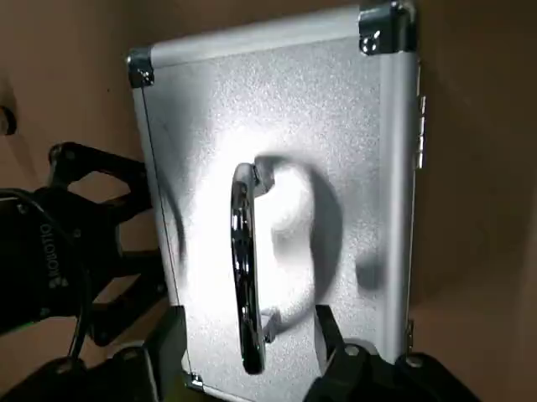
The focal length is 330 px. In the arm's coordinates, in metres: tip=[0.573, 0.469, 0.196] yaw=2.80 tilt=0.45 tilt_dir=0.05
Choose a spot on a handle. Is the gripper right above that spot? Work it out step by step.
Handle: pixel (243, 268)
Spot straight below the gripper: (251, 316)
Offset right in the image: about -0.002 m
Offset up in the image: about 0.028 m
Image right, in the arm's axes = (cos(yaw), sin(yaw)) = (cos(2.80), sin(2.80)) = (-0.942, 0.335)
Image up, in the arm's axes = (-sin(yaw), cos(yaw)) = (-0.335, -0.942)
Move = offset right * image right + offset up * image up = -0.002 * (-0.942, 0.335) + 0.028 * (-0.335, -0.942) = (-0.007, -0.027) m
Goal = tip + move = (0.573, 0.469) + (-0.007, -0.027) = (0.566, 0.442) m
Distance to move = sqrt((-0.007)^2 + (-0.027)^2) = 0.028 m
Lined up (within 0.02 m)? 0.028 >= 0.02, so no
